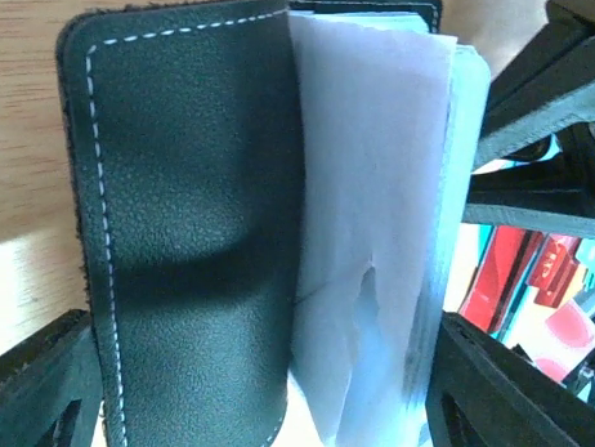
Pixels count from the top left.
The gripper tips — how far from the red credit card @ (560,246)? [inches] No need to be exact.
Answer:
12
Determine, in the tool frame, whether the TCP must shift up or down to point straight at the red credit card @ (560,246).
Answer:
down
